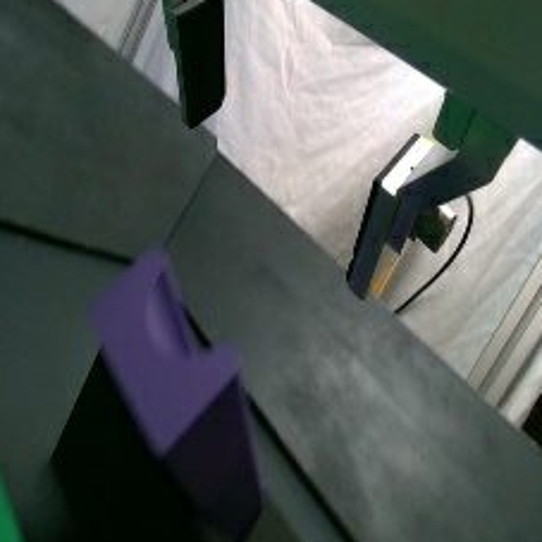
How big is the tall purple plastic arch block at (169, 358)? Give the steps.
True size ≈ 15.2 cm
Endpoints: (124, 272), (253, 520)
Size in the image = √((253 − 124)² + (520 − 272)²) = 280 px
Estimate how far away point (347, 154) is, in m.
0.637
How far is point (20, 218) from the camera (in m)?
0.359
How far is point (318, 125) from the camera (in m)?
0.676
